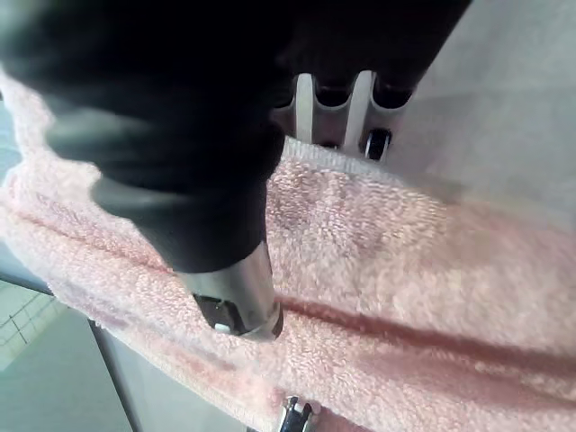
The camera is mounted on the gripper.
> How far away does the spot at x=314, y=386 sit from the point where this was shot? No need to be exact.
5 inches.
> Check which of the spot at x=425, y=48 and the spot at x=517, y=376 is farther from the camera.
The spot at x=517, y=376.
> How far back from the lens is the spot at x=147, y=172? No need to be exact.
2 inches.
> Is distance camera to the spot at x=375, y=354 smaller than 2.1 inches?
No.
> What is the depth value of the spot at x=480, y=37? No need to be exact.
5 inches.
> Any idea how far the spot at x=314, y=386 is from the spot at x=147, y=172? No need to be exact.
5 inches.
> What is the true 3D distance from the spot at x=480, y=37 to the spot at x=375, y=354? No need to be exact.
6 inches.
